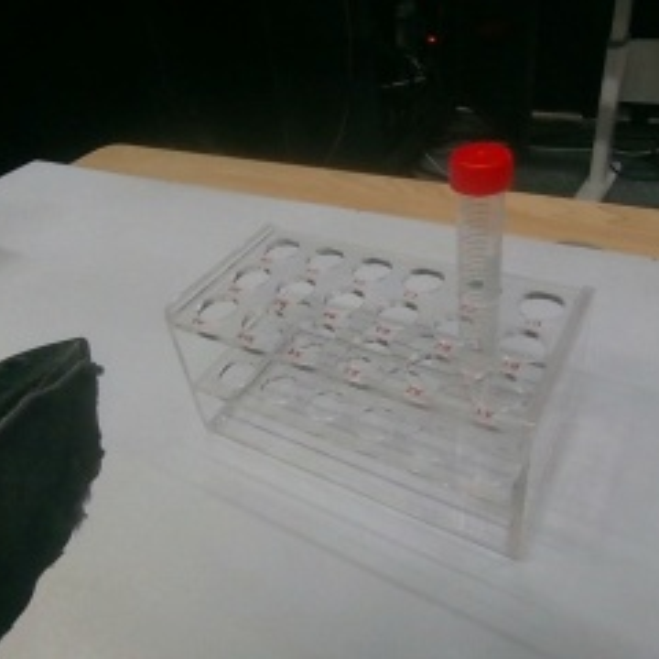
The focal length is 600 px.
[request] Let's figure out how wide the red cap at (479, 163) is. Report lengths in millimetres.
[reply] 20 millimetres
